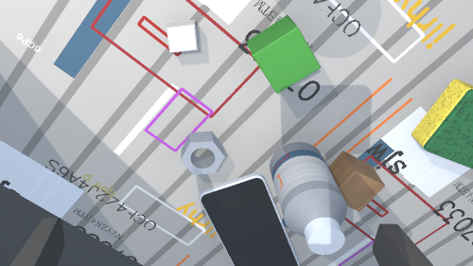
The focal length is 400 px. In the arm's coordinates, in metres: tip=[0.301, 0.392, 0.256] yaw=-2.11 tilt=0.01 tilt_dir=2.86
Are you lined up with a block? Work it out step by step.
Block: pixel (182, 36)
Where the gripper would land: (203, 29)
Gap right in the image: about -0.019 m
Gap up in the image: about -0.001 m
Image right, in the arm's axes = (cos(yaw), sin(yaw)) = (cos(-2.11), sin(-2.11)) = (-0.513, -0.858)
Image up, in the arm's axes = (-sin(yaw), cos(yaw)) = (0.858, -0.513)
Move = gap right * image right + gap up * image up = -0.019 * (-0.513, -0.858) + (-0.001) * (0.858, -0.513) = (0.009, 0.017) m
New position = tip + move = (0.301, 0.392) + (0.009, 0.017) = (0.310, 0.409) m
Distance to move = sqrt(0.009^2 + 0.017^2) = 0.019 m
Lined up (within 0.02 m)? 0.019 < 0.02, so yes
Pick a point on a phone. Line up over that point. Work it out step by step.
Phone: pixel (250, 228)
Where the gripper would land: (203, 29)
Gap right in the image: about 0.061 m
Gap up in the image: about -0.226 m
Image right, in the arm's axes = (cos(yaw), sin(yaw)) = (cos(-2.11), sin(-2.11)) = (-0.513, -0.858)
Image up, in the arm's axes = (-sin(yaw), cos(yaw)) = (0.858, -0.513)
Move = gap right * image right + gap up * image up = 0.061 * (-0.513, -0.858) + (-0.226) * (0.858, -0.513) = (-0.225, 0.064) m
New position = tip + move = (0.301, 0.392) + (-0.225, 0.064) = (0.076, 0.456) m
Distance to move = sqrt((-0.225)^2 + 0.064^2) = 0.234 m
Lined up before moving (within 0.02 m)? 0.234 >= 0.02, so no
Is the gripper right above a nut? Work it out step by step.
Nut: pixel (205, 162)
Where the gripper would land: (203, 29)
Gap right in the image: about 0.006 m
Gap up in the image: about -0.135 m
Image right, in the arm's axes = (cos(yaw), sin(yaw)) = (cos(-2.11), sin(-2.11)) = (-0.513, -0.858)
Image up, in the arm's axes = (-sin(yaw), cos(yaw)) = (0.858, -0.513)
Move = gap right * image right + gap up * image up = 0.006 * (-0.513, -0.858) + (-0.135) * (0.858, -0.513) = (-0.119, 0.064) m
New position = tip + move = (0.301, 0.392) + (-0.119, 0.064) = (0.182, 0.456) m
Distance to move = sqrt((-0.119)^2 + 0.064^2) = 0.135 m
Lined up (within 0.02 m)? 0.135 >= 0.02, so no
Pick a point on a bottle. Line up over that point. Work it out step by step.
Bottle: pixel (308, 197)
Where the gripper would land: (203, 29)
Gap right in the image: about 0.093 m
Gap up in the image: about -0.120 m
Image right, in the arm's axes = (cos(yaw), sin(yaw)) = (cos(-2.11), sin(-2.11)) = (-0.513, -0.858)
Image up, in the arm's axes = (-sin(yaw), cos(yaw)) = (0.858, -0.513)
Move = gap right * image right + gap up * image up = 0.093 * (-0.513, -0.858) + (-0.120) * (0.858, -0.513) = (-0.151, -0.018) m
New position = tip + move = (0.301, 0.392) + (-0.151, -0.018) = (0.150, 0.374) m
Distance to move = sqrt((-0.151)^2 + (-0.018)^2) = 0.152 m
Lined up before moving (within 0.02 m)? 0.152 >= 0.02, so no
